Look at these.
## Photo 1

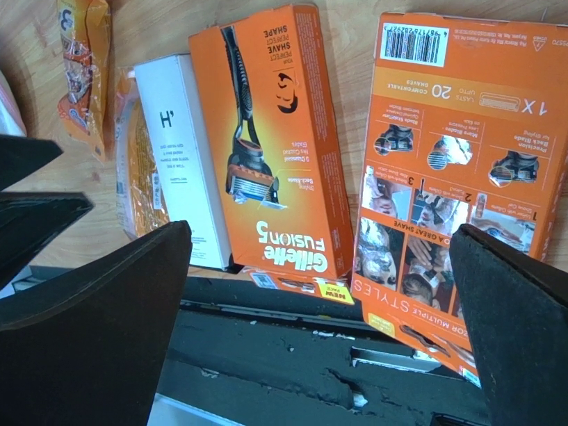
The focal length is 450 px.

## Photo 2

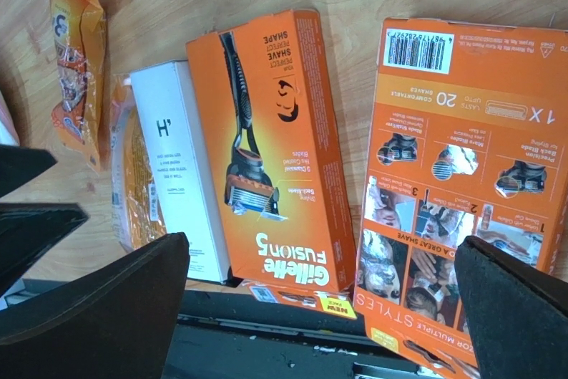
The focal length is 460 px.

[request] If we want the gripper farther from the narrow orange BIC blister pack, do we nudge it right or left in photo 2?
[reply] right
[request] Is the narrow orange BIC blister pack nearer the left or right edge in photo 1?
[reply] left
